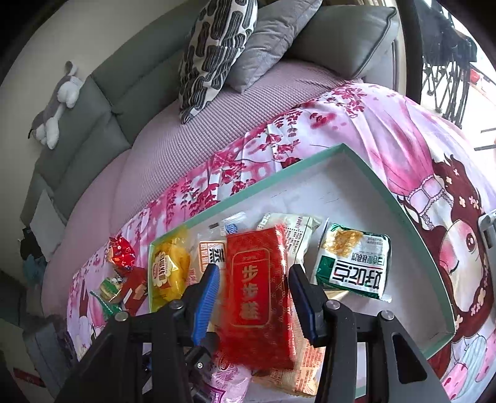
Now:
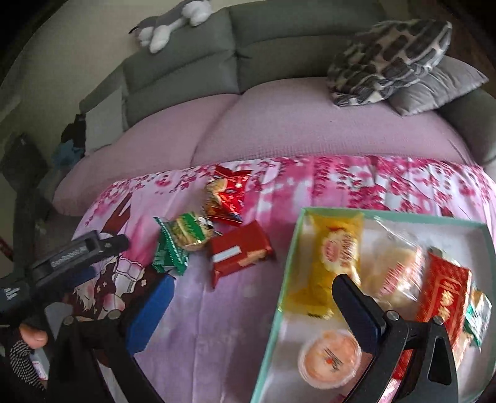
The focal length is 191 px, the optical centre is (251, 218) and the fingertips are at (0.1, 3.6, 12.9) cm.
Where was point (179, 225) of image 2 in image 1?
[102, 290]
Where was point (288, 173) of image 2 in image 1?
[152, 215]
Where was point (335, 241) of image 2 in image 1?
[157, 263]
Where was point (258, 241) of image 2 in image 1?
[138, 280]
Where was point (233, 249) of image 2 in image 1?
[129, 291]
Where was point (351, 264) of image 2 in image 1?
[165, 276]
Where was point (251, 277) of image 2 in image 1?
[148, 303]
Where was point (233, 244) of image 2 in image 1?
[128, 288]
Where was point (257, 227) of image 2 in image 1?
[135, 270]
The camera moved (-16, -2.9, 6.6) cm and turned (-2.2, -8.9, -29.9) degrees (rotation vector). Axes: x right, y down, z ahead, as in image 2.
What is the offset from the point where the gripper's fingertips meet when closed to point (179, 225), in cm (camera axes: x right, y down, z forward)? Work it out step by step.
Match in image 1: (102, 290)
Lens distortion: too large to triangulate
Depth ≈ 21.6 cm
Right of the camera ≈ -8.6 cm
Down from the camera ≈ 0.9 cm
Offset = (right, down, depth) − fingertips = (-8.6, 0.9, 21.6) − (0.1, 3.6, 12.9) = (-8.7, -2.7, 8.7) cm
If I closed now, would that point be between the fingertips? no
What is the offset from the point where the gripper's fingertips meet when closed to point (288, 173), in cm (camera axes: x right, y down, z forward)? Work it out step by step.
Match in image 1: (152, 215)
Lens distortion: too large to triangulate
Depth ≈ 28.1 cm
Right of the camera ≈ 5.5 cm
Down from the camera ≈ -6.8 cm
Offset = (right, down, depth) − fingertips = (5.5, -6.8, 28.1) − (0.1, 3.6, 12.9) = (5.4, -10.4, 15.2) cm
If I closed now, would that point be between the fingertips? no
